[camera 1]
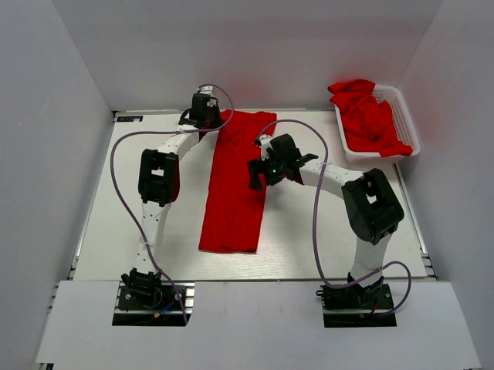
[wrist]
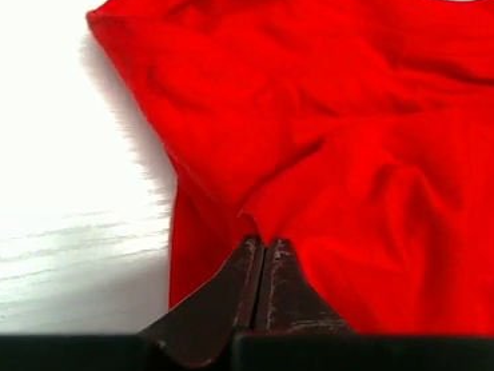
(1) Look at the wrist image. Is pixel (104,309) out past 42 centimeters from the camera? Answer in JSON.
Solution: {"estimate": false}
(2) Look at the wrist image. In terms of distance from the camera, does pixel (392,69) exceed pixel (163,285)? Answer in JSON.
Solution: {"estimate": true}
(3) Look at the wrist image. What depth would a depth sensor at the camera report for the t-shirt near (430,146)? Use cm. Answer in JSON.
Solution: {"estimate_cm": 20.9}
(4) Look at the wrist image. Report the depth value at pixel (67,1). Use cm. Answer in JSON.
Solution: {"estimate_cm": 18.7}
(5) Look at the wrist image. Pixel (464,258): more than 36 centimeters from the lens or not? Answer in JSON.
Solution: {"estimate": false}
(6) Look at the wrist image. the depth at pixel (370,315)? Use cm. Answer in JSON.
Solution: {"estimate_cm": 19.4}
